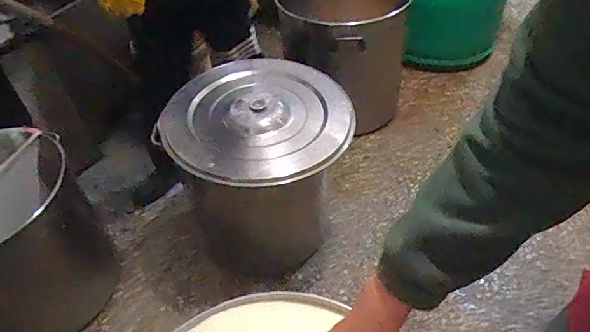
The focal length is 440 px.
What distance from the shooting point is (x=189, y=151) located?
107.4cm

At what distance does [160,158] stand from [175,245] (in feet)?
1.313

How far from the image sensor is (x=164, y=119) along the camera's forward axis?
114.2 centimetres

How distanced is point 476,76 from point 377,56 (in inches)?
25.28

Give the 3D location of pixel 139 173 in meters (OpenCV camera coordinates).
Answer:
(-0.604, 0.031, 1.728)

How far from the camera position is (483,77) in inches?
79.43

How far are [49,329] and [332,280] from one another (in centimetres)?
85.9

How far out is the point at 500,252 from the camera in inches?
16.39

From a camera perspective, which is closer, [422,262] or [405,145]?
[422,262]

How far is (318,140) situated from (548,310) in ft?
2.692

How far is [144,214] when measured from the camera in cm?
151.0

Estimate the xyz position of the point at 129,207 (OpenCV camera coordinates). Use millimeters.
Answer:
(-578, 143, 1553)

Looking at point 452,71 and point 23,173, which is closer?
point 23,173

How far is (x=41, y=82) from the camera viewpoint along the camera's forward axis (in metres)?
1.443

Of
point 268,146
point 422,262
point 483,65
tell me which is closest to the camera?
point 422,262

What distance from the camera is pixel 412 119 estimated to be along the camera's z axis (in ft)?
6.008

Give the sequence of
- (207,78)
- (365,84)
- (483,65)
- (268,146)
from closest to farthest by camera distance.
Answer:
(268,146) → (207,78) → (365,84) → (483,65)

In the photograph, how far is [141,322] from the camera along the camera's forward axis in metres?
1.294

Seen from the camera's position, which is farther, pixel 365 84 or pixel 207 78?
pixel 365 84

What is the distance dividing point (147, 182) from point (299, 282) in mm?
771

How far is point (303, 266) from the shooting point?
137.2 cm

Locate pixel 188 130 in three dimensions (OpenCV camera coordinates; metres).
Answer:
(-0.271, -0.090, 1.132)

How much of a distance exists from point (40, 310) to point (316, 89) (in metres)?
1.027
